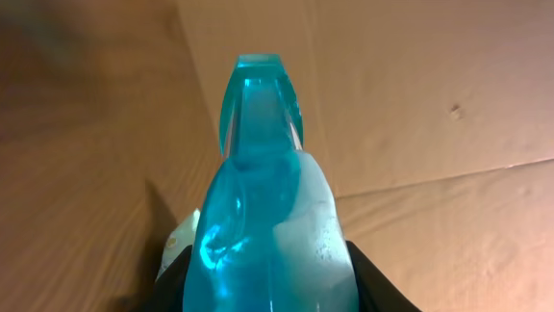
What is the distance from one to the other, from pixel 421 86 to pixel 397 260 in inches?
12.47

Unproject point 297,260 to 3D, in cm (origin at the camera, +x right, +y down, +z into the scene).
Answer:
(0.5, 2.3, 6.9)

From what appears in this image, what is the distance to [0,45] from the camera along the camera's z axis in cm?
15.1

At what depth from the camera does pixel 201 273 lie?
0.233 ft

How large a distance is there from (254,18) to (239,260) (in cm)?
41.8

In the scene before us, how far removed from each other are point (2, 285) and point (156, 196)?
15.5 cm

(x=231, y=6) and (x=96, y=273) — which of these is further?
(x=231, y=6)

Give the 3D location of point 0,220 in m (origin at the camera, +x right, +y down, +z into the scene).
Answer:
(-0.122, 0.028, 0.131)

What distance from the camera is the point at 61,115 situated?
0.598ft

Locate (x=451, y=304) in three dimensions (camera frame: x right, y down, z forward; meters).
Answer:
(0.341, 0.291, 0.617)

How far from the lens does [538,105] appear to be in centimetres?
47.6

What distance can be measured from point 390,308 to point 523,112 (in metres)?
0.556

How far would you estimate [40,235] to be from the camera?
0.150m

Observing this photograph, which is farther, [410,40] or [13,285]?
[410,40]

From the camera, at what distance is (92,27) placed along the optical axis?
236 millimetres

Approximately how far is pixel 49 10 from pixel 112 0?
0.326ft

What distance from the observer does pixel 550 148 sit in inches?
19.71

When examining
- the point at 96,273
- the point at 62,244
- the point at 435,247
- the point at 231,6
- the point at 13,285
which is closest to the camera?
the point at 13,285

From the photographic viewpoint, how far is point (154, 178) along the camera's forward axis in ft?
0.933

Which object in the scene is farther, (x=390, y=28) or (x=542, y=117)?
(x=542, y=117)

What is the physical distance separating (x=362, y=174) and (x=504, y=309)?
42.0 centimetres

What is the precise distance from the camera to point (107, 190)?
0.691ft

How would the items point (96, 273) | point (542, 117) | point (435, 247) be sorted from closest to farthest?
point (96, 273) → point (542, 117) → point (435, 247)
